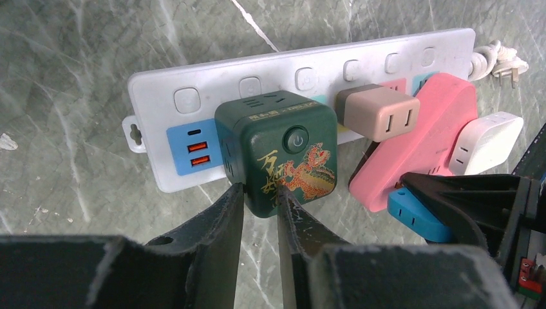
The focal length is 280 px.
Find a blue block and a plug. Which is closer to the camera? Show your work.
Blue block: at (406, 208), depth ~ 21.3 cm
Plug: at (376, 109), depth ~ 17.9 cm
Comparison: 17.9 < 21.3
Answer: plug
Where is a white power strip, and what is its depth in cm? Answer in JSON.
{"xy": [177, 94], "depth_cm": 16.5}
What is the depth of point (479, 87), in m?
0.335
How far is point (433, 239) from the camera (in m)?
0.202
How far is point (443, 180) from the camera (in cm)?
22.4
